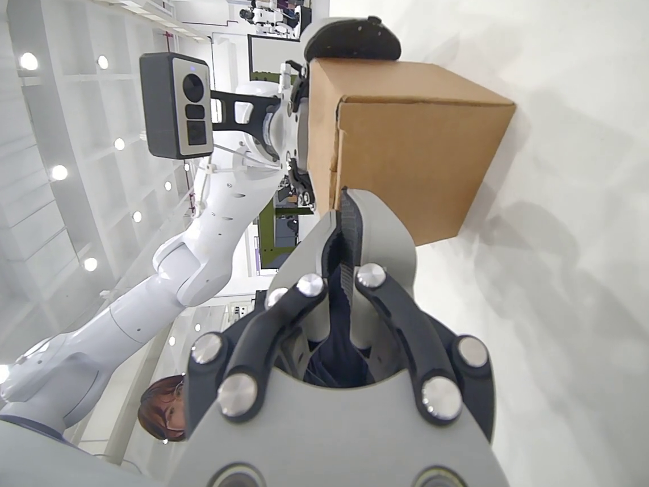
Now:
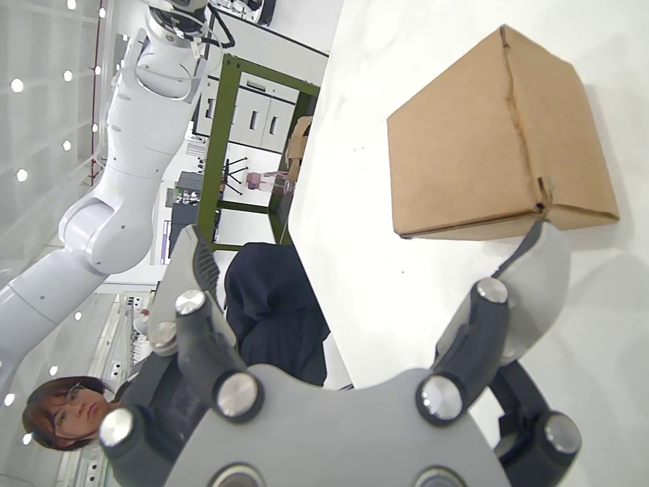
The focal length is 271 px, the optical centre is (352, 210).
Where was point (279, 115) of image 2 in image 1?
hidden
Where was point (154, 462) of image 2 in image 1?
on the gripper
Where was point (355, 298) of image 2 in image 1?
hidden
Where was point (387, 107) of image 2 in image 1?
hidden
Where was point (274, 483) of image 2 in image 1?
on the gripper
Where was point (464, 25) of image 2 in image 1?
out of view
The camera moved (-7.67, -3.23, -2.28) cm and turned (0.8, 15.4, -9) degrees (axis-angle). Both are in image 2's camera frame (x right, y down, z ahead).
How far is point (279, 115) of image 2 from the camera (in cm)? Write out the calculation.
Match in image 1: hidden, so can't triangulate
Depth by eye: about 174.0 cm
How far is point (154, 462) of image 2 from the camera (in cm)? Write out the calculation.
Match in image 1: it moves with the camera, so can't triangulate
Depth by eye: about 5.2 cm
